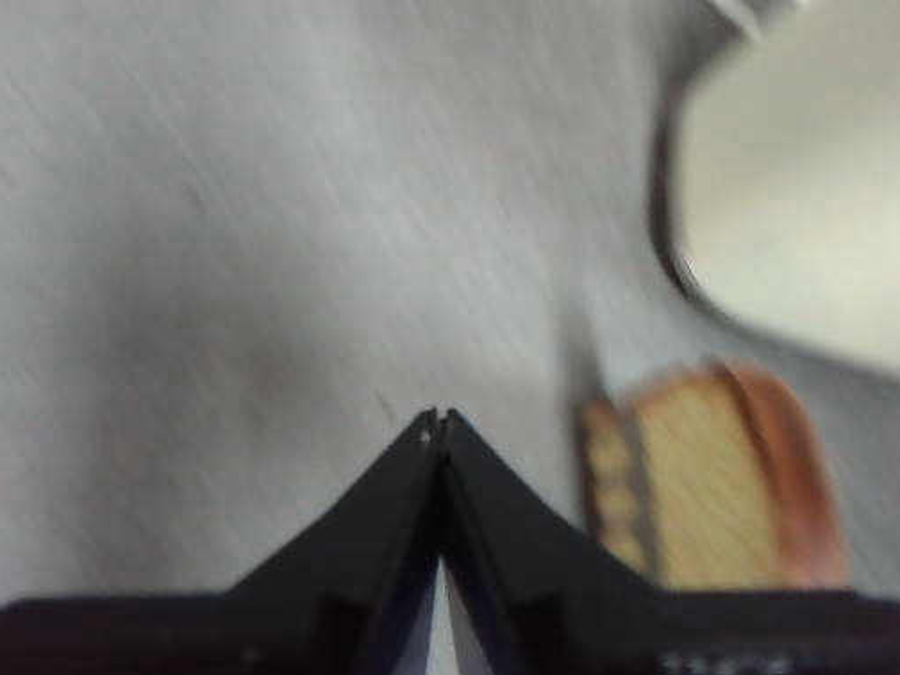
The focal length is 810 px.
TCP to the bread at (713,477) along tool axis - 0.10 meters
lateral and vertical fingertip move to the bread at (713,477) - right 0.09 meters, then down 0.08 meters
